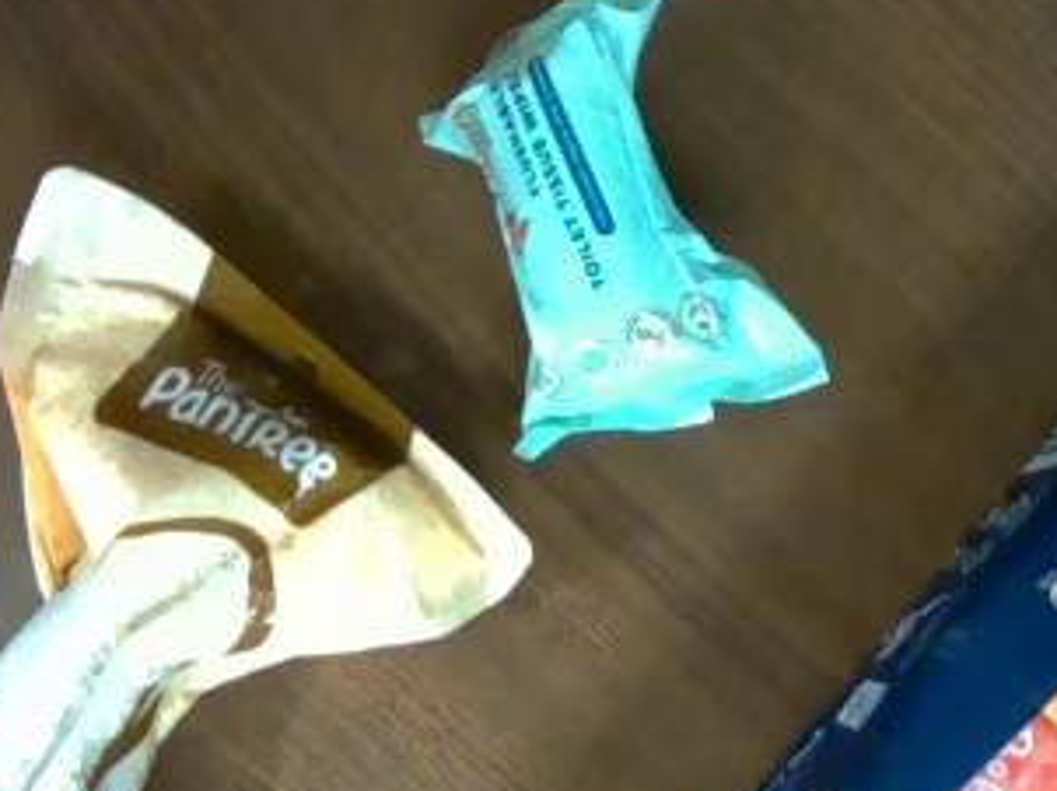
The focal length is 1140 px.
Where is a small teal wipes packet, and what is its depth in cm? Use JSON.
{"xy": [614, 215], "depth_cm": 28.1}
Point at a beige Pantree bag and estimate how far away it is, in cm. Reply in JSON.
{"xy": [201, 502], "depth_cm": 26.3}
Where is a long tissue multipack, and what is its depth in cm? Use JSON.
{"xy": [1027, 782], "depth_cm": 27.4}
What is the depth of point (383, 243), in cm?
32.2
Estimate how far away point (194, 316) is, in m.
0.293
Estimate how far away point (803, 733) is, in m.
0.324
